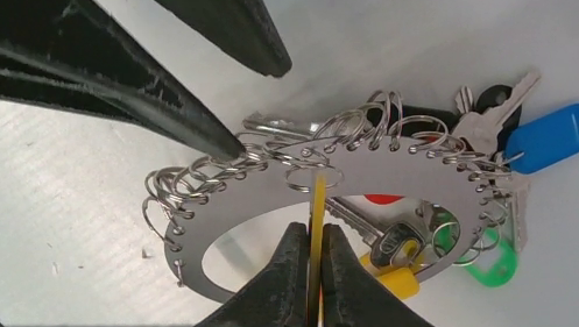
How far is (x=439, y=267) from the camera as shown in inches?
8.63

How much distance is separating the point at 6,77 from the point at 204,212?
78 millimetres

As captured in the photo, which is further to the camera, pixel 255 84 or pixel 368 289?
pixel 255 84

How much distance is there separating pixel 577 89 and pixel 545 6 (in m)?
0.040

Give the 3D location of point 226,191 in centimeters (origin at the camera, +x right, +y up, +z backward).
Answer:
(-2.2, -1.0, -17.9)

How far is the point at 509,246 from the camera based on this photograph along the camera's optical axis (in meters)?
0.228

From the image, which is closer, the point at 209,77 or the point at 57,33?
the point at 57,33

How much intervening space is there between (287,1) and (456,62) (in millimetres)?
75

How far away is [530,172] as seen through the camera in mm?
219

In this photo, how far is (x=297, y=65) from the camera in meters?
0.206

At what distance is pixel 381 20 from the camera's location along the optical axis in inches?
8.05

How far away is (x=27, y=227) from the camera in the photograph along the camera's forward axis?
213mm

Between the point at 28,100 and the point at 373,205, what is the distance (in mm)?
141

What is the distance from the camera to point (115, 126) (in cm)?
20.7

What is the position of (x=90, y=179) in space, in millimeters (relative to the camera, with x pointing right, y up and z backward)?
(-81, -7, -211)

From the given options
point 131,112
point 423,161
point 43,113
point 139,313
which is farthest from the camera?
point 139,313

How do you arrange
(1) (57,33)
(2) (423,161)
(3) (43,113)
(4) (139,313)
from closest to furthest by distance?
(1) (57,33), (2) (423,161), (3) (43,113), (4) (139,313)

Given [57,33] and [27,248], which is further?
[27,248]

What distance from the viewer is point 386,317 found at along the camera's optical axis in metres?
0.079

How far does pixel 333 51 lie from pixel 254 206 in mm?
72

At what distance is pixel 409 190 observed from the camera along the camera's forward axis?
0.622 ft

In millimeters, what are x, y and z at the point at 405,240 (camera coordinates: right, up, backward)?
(52, -34, -220)

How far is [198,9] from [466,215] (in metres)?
0.134
